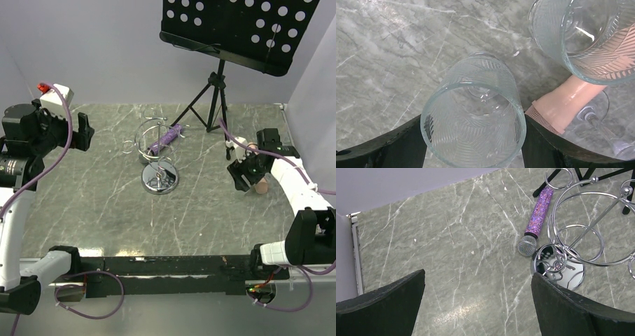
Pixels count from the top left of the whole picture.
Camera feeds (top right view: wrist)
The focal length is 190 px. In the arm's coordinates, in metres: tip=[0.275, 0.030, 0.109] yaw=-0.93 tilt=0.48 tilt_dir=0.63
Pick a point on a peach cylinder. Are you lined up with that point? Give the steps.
Peach cylinder: pixel (566, 102)
Spot straight below the gripper: (476, 78)
Error right in the picture ≈ 0.098 m
Error up in the picture ≈ -0.016 m
Picture right, in the arm's axes = (cos(yaw), sin(yaw)) = (cos(-0.93), sin(-0.93)) = (0.598, -0.802)
Picture up, in the arm's axes = (-sin(yaw), cos(yaw)) = (0.802, 0.598)
Move = error right × picture right + error up × picture up = 0.098 × (0.598, -0.802) + (-0.016) × (0.802, 0.598) = (0.046, -0.088) m
New position = tip + move = (0.275, 0.030) + (0.046, -0.088) = (0.321, -0.058) m
Distance to move = √(0.046² + (-0.088)²) = 0.099 m
Lined up (within 0.02 m)? 0.099 ≥ 0.02, so no
